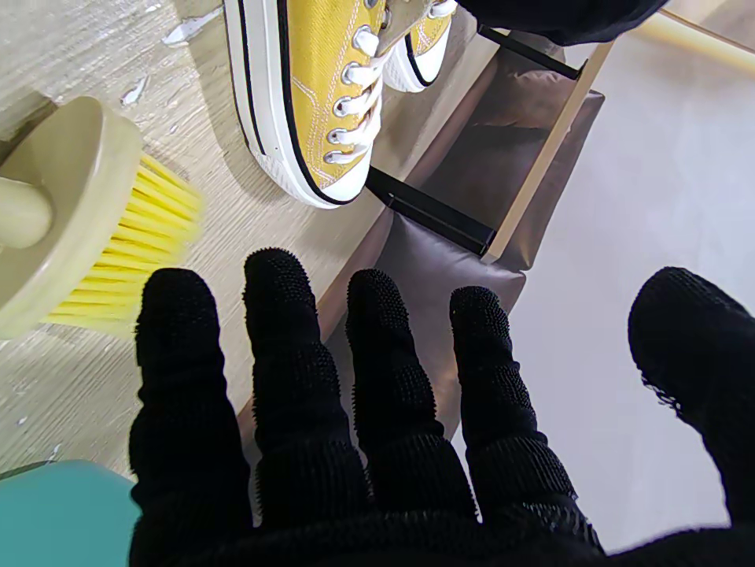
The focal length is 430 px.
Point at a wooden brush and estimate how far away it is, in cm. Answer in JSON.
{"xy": [45, 228], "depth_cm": 13.0}
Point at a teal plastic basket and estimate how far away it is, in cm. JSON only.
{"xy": [6, 513], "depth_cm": 17.7}
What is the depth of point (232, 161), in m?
0.25
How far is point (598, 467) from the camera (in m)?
0.49
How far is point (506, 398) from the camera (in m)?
0.11
